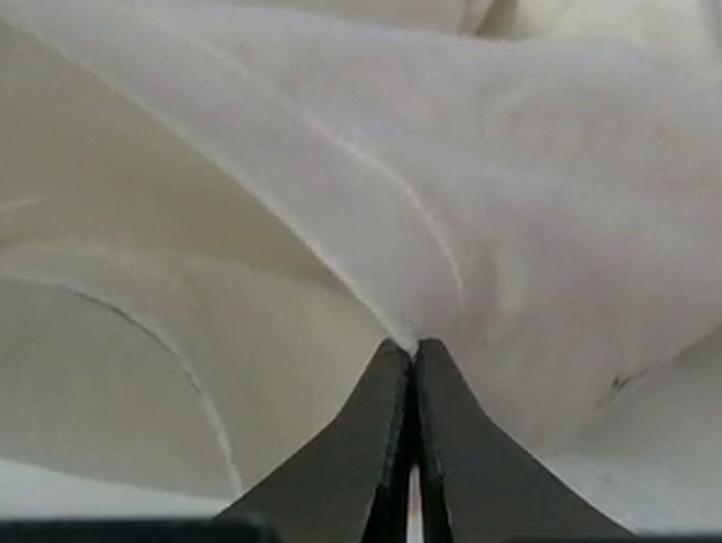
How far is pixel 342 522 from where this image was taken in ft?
0.28

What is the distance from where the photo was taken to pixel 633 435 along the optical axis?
12.05 inches

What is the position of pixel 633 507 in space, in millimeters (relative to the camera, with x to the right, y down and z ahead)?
(87, 75, 302)

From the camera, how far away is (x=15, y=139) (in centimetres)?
17.3

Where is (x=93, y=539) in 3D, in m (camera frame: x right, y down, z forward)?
(-0.010, 0.010, 0.036)

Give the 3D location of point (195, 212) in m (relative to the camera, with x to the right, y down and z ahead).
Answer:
(-0.030, -0.011, 0.177)

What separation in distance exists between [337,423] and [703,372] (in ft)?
0.70

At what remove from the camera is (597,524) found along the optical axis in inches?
3.28

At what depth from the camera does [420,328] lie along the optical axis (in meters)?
0.16

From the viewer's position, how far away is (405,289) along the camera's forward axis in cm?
15.7

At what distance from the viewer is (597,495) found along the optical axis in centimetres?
31.0

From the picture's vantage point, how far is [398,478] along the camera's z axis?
0.338 feet

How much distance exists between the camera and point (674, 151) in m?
0.26
